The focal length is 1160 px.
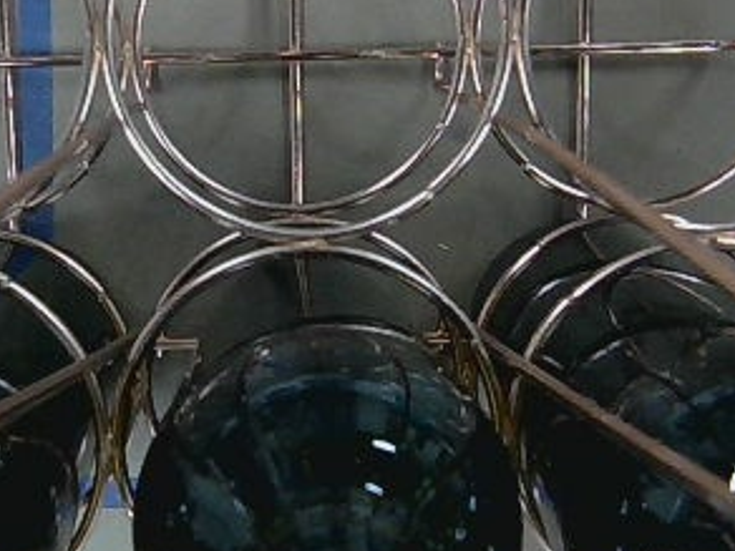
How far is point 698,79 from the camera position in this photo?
361 mm

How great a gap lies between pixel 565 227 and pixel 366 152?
6.4 cm

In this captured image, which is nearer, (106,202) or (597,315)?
(597,315)

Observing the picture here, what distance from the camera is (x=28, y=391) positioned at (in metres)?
0.23

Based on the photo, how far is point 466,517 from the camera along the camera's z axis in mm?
197

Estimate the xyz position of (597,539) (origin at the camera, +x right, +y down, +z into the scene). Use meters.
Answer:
(0.043, 0.050, 0.224)

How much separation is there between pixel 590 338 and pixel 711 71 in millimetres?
138

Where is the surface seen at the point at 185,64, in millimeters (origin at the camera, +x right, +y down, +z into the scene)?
(-55, -64, 347)

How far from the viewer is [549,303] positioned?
28.4 cm

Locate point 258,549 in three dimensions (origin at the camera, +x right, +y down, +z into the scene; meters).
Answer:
(-0.017, 0.043, 0.184)

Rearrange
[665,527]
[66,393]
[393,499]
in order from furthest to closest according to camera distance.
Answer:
1. [66,393]
2. [665,527]
3. [393,499]

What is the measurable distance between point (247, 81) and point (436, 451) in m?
0.18

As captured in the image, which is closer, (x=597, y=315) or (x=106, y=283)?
(x=597, y=315)

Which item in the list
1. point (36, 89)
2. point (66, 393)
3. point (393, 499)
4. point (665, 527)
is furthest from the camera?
point (36, 89)

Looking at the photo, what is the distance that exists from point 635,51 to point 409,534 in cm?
21.8

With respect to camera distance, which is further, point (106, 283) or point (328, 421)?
point (106, 283)

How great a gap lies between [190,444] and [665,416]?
86 millimetres

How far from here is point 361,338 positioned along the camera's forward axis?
0.706 ft

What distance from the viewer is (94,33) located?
13.30 inches

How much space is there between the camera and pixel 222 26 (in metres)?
0.35

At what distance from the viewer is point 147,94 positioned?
335 mm

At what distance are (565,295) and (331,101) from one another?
111 millimetres

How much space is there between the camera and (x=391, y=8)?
0.35m
